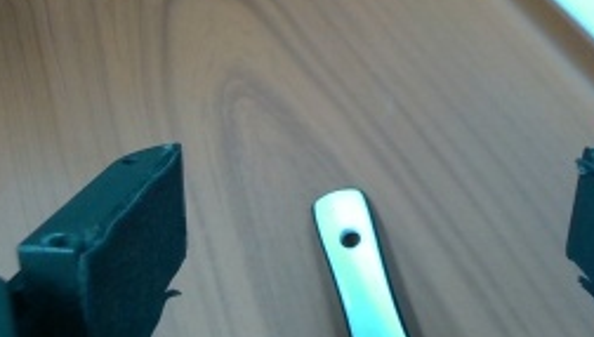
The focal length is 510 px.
Input: Which sits closer to the camera, the point at (453, 267) or the point at (437, 71), in this frame?
Output: the point at (453, 267)
Input: depth of the point at (175, 201)
(in cm)
Output: 8.9 cm
Input: Which of the two, the point at (432, 305) or the point at (206, 55), is further from the camera?
Output: the point at (206, 55)
Input: How far is it from the point at (206, 55) over to the point at (432, 305)? (in cm)
Output: 12.9 cm
Input: Is the point at (41, 316) more than 10 cm from where the picture was taken? (Y/N)
Output: N
Input: How much distance separates the camera from the point at (199, 163)? (in cm)
Output: 18.4 cm
Input: In three-dimensional space, how far apart are the point at (437, 71) and the point at (199, 163)? (in cm)
Output: 9.4 cm
